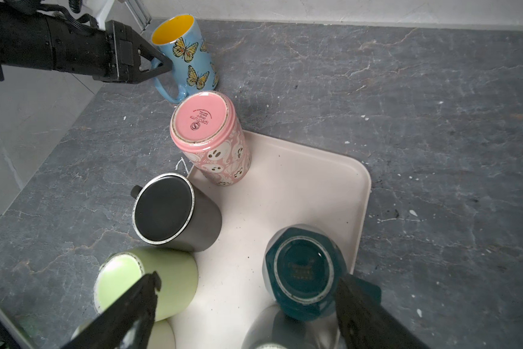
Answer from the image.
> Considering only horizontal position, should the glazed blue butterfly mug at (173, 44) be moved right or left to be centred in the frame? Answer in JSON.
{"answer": "right"}
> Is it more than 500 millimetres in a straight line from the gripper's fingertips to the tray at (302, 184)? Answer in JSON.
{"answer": false}
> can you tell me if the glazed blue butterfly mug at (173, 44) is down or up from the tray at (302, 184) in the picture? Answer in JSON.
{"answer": "up"}
